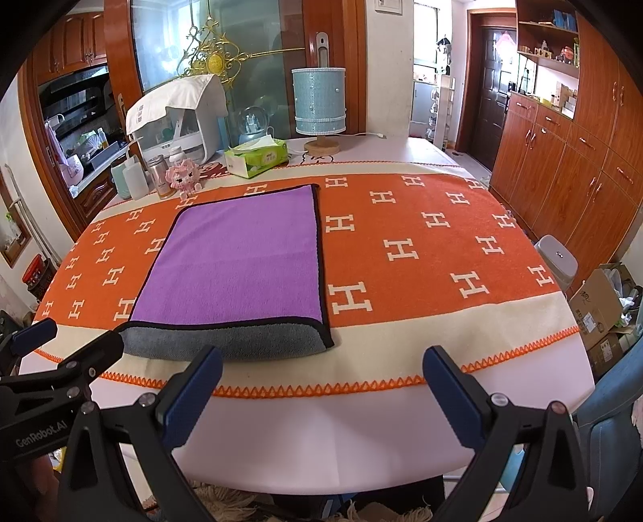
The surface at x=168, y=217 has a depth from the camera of 462 millimeters.
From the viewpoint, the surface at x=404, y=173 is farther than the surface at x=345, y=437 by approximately 332 millimeters.
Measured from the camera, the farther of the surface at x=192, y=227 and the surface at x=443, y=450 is the surface at x=192, y=227.
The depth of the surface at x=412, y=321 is 275 millimeters.
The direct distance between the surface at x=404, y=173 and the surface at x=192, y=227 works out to 479 millimeters.
